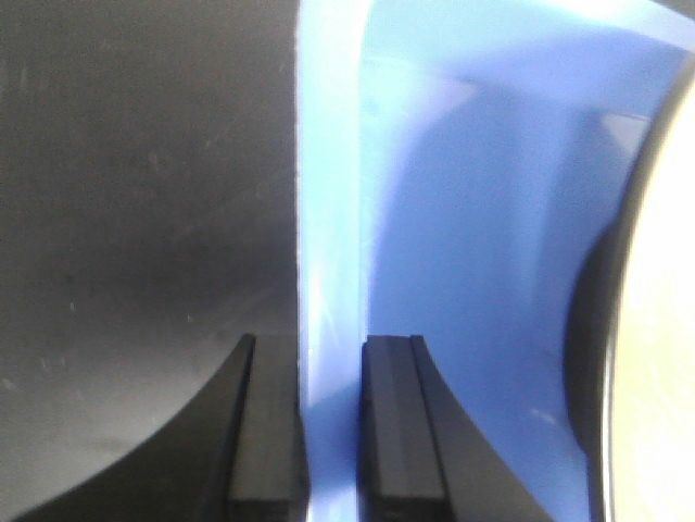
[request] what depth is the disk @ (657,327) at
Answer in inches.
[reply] 6.3 in
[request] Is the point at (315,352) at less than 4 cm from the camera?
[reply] no
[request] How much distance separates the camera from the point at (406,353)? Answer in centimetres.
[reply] 10.0 cm
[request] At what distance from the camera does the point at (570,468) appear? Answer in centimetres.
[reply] 17.8 cm
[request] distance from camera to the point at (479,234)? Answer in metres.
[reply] 0.184 m
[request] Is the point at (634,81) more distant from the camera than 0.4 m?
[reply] no
